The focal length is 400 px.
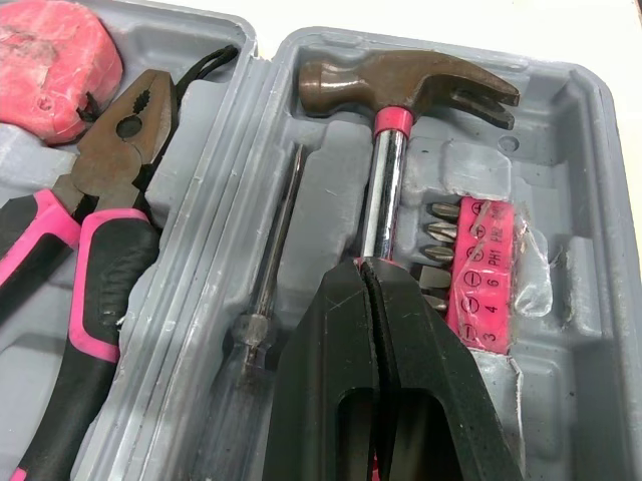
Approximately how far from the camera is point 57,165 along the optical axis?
0.419 ft

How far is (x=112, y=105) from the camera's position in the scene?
13.6 cm

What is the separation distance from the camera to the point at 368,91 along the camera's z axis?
0.138 meters

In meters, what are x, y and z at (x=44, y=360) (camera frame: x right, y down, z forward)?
(-0.076, 0.032, 0.105)

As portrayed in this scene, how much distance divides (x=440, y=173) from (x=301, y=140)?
4.8cm

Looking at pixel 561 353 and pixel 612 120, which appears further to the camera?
pixel 612 120

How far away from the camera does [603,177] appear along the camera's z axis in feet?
0.408

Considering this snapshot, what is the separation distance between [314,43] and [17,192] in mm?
113

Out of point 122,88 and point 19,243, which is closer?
point 19,243

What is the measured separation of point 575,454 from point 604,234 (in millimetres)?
63

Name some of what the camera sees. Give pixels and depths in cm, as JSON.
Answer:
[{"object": "hammer", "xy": [401, 81], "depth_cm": 13.6}]

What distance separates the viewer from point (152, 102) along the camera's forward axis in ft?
0.445

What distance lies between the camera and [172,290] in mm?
108

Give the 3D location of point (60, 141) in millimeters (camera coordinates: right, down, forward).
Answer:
(-91, -34, 135)

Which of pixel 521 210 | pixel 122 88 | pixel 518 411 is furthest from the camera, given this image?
pixel 122 88

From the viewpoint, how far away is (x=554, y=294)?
0.115 meters

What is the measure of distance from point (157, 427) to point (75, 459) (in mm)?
22

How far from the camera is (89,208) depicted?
4.85 inches
